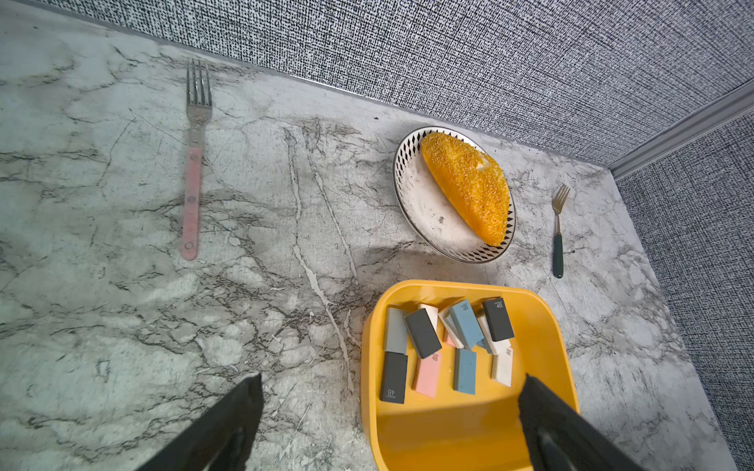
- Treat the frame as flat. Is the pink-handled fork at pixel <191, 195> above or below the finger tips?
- above
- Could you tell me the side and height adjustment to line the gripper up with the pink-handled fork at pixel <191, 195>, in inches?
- left: 7.6 inches, up: 0.3 inches
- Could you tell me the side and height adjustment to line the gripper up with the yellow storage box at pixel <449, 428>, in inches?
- right: 2.7 inches, down: 8.2 inches
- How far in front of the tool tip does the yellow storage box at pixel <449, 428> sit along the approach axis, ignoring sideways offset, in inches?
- 4.1 inches
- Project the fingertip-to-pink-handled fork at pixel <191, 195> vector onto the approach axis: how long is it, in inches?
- 7.5 inches
